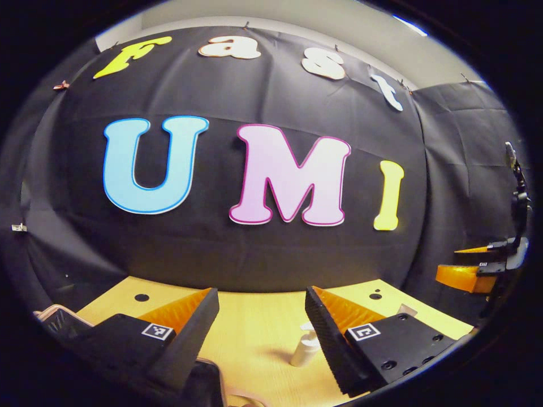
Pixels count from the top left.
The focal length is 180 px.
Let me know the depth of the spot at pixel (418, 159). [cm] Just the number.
68.5
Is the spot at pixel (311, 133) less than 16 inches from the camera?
nope
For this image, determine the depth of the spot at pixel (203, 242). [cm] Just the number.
49.5
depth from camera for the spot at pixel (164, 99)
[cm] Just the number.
41.1
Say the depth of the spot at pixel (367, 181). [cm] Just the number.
59.8
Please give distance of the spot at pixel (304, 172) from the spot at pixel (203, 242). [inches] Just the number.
14.7
